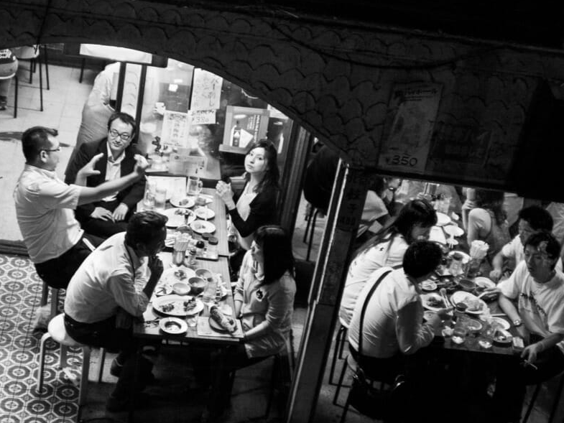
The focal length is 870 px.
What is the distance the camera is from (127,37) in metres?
6.29

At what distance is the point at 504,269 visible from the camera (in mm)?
9216

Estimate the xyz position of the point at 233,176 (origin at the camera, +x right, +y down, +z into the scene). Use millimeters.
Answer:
(-577, -421, 10445)

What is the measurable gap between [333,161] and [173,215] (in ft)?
6.22

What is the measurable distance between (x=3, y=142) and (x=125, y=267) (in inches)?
231

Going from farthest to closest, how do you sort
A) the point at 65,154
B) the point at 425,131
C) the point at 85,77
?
the point at 85,77 > the point at 65,154 > the point at 425,131

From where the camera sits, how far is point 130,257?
7.29m

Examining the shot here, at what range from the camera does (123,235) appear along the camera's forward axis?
293 inches

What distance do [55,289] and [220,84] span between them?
3.18 m

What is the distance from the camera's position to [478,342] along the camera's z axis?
7991 millimetres

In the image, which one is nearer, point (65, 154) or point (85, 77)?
point (65, 154)

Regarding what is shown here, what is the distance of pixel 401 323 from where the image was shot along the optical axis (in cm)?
753

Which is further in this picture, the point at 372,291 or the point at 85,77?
the point at 85,77

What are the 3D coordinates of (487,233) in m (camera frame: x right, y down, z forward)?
(2.26, 0.24, 9.69)

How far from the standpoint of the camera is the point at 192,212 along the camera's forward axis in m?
9.27

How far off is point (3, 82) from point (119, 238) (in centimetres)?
754

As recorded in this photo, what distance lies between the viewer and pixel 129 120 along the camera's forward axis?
30.2 ft

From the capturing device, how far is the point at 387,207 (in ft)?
33.2

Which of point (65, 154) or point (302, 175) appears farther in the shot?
point (65, 154)

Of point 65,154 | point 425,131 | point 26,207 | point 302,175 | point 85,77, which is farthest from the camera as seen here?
point 85,77

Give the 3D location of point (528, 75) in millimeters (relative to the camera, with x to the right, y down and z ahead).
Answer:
(1859, -1024, 6709)

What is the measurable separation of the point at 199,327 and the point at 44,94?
7.86 metres

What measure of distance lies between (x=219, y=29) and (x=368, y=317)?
289 cm
